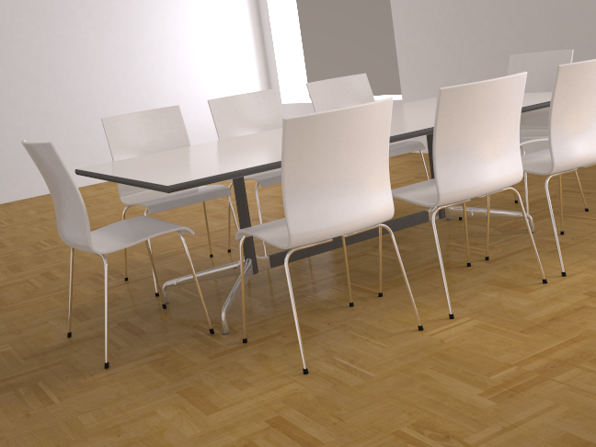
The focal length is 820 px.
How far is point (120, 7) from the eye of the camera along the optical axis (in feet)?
29.2

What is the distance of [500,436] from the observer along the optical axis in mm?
2350

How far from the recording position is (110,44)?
8.89m

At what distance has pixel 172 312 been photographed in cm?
394

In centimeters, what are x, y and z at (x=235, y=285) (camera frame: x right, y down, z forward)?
(-28, 28, 369)

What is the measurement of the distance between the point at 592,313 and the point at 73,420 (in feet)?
6.44

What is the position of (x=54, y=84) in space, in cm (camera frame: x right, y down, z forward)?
(-261, -149, 863)

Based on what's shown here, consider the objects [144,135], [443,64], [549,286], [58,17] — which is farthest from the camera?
[58,17]

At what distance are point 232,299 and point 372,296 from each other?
2.10ft

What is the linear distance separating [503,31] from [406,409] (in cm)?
471

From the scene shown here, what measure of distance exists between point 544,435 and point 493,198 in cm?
323

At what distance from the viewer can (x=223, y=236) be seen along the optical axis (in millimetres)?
5414

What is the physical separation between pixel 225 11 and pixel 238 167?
267 inches

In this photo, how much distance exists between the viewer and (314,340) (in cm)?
329

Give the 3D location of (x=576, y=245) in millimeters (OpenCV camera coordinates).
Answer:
(1382, 106, 4087)

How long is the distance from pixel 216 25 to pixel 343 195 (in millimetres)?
7005

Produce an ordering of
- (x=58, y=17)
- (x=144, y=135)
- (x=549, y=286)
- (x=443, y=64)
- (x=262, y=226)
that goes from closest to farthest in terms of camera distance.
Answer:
(x=262, y=226)
(x=549, y=286)
(x=144, y=135)
(x=443, y=64)
(x=58, y=17)

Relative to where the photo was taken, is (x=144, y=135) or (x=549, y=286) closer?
(x=549, y=286)

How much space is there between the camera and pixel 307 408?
2.70 metres

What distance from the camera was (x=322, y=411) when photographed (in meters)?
2.66

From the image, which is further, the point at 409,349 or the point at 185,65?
the point at 185,65

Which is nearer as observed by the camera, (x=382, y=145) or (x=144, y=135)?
(x=382, y=145)

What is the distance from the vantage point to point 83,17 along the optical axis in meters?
8.70
